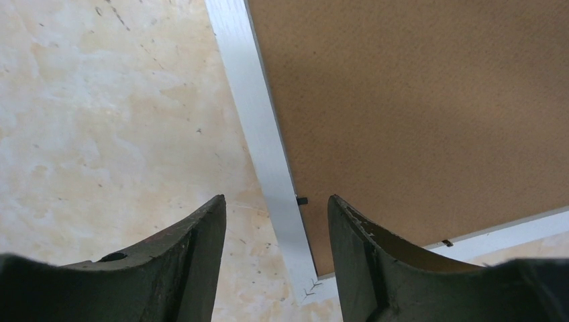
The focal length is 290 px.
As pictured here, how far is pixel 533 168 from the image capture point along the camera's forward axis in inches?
7.31

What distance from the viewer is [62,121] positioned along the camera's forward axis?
0.538 feet

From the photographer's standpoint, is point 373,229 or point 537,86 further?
point 537,86

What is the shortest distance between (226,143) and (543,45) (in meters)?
0.19

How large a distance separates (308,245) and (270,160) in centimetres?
6.4

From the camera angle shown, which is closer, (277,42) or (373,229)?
(373,229)

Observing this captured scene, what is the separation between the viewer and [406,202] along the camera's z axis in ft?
0.60

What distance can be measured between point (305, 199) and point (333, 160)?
1.12 inches

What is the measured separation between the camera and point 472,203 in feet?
0.62

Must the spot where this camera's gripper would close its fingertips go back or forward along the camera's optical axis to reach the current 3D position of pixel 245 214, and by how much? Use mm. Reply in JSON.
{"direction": "forward", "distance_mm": 47}

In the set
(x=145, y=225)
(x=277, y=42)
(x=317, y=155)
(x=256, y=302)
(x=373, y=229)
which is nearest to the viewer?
(x=373, y=229)

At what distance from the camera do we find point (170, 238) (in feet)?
0.30

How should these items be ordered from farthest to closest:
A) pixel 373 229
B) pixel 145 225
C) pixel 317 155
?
pixel 145 225, pixel 317 155, pixel 373 229

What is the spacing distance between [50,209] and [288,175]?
0.500ft

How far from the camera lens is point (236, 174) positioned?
18.6cm

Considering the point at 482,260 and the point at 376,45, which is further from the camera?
the point at 482,260

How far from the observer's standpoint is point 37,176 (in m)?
0.17

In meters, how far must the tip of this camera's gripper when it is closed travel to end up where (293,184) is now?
0.02

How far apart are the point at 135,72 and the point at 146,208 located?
84mm

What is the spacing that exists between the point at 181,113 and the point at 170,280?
0.386 feet

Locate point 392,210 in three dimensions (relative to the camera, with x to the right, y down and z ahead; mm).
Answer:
(69, 31, 184)

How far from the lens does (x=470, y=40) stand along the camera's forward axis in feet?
0.51

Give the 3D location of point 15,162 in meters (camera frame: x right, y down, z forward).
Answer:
(-0.158, -0.001, 0.169)

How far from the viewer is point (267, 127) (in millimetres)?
154

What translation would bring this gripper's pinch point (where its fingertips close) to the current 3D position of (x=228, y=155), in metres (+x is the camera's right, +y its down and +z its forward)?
(-0.031, -0.025, 0.032)

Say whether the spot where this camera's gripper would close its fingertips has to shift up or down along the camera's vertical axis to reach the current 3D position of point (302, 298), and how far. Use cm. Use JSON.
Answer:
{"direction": "down", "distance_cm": 7.1}

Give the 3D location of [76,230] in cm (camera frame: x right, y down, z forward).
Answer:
(-13.6, 4.4, 18.7)
